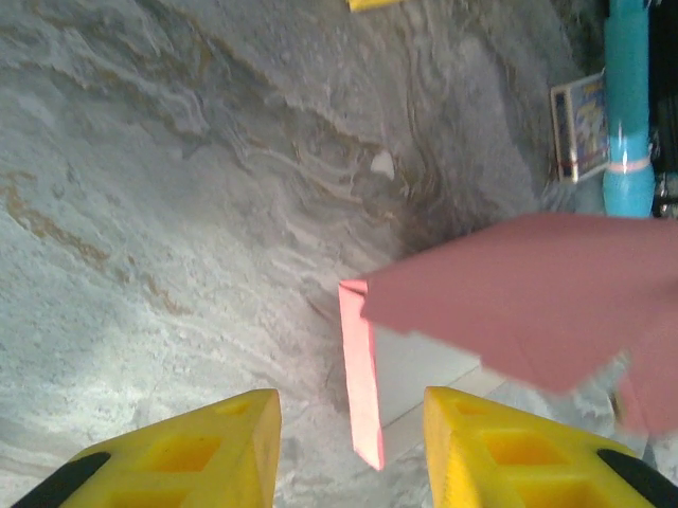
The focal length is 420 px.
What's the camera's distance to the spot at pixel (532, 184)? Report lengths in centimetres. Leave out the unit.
38.6
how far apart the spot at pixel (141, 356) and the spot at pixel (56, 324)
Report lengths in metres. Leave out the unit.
0.045
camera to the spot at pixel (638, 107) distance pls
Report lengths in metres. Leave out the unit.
0.381
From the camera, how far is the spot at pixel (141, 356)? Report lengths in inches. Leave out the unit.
9.2
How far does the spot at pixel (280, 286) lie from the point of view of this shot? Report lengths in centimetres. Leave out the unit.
27.0
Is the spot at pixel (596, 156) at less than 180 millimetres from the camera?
No.
